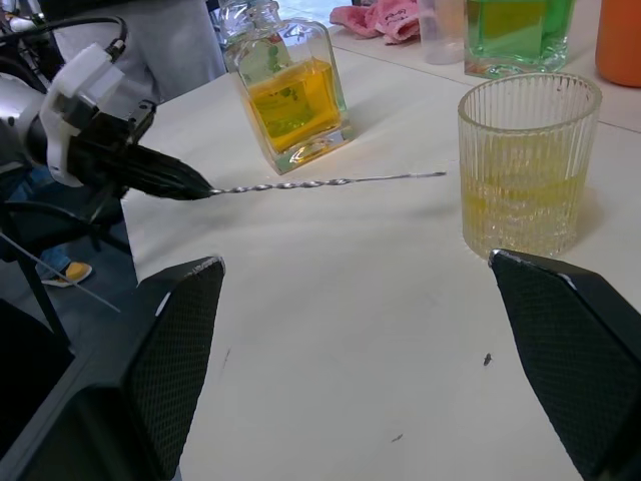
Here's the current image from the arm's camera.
What depth does the camera see the spot at x=291, y=30 at? A rough figure will do. Say it as you would aloud.
Thirty-four centimetres

Distance from camera: which is greater, the spot at x=381, y=361 or the spot at x=586, y=464?
The spot at x=381, y=361

Order the spot at x=396, y=431 and the spot at x=94, y=163 by distance to the camera: which is closest?
The spot at x=396, y=431

